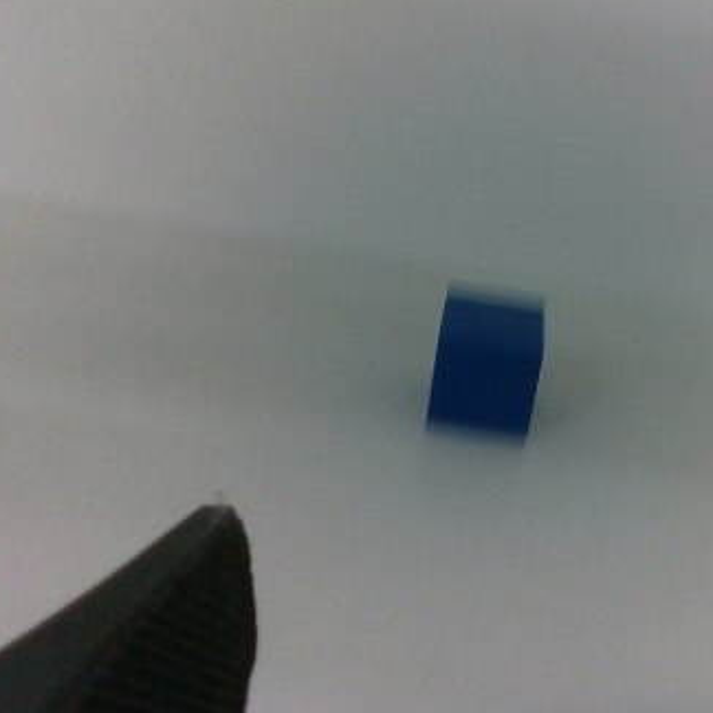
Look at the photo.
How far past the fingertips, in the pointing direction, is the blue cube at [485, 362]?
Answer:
33.4 cm.
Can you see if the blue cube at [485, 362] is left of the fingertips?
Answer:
Yes.
